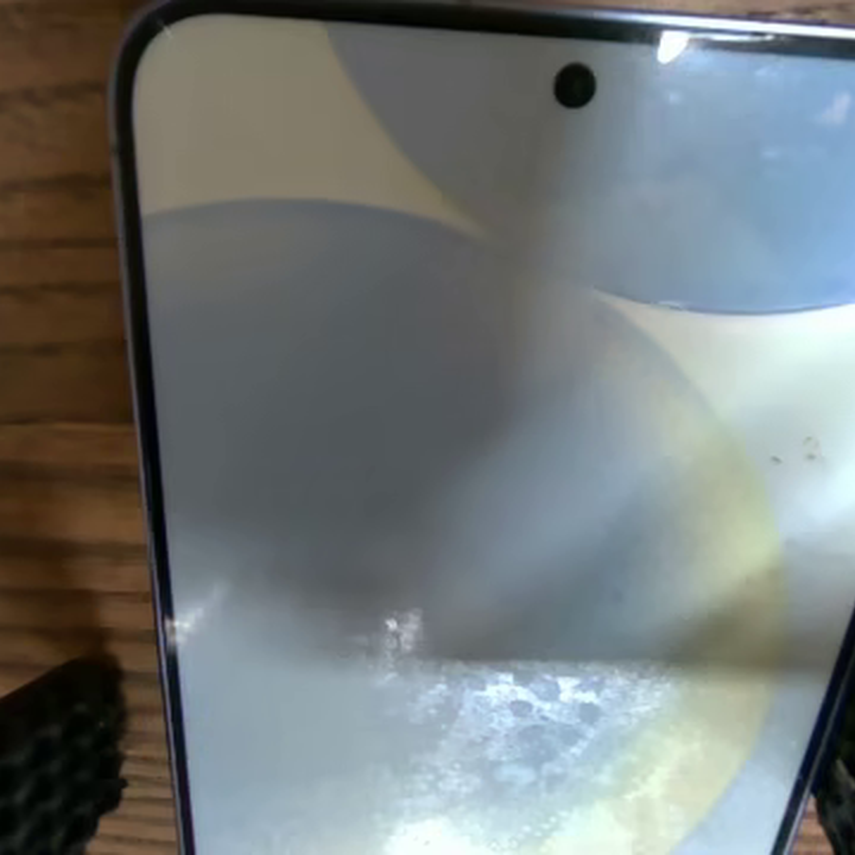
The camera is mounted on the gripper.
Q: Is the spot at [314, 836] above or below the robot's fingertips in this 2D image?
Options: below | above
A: below
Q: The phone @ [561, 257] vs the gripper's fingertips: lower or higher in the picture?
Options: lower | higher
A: higher
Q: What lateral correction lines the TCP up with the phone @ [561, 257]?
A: right: 11 mm
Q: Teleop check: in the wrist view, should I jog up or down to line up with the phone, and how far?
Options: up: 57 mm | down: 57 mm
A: up: 57 mm
